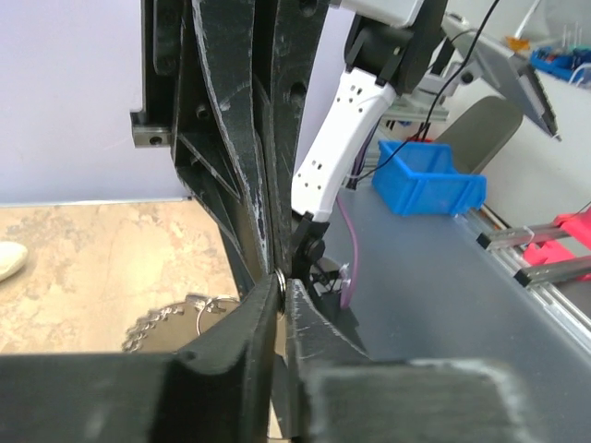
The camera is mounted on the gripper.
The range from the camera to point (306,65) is 145 millimetres.
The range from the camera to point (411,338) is 549 millimetres.
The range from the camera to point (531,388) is 523 millimetres.
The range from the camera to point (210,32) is 123 millimetres.
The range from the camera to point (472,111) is 2104 millimetres.
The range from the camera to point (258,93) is 143 millimetres.
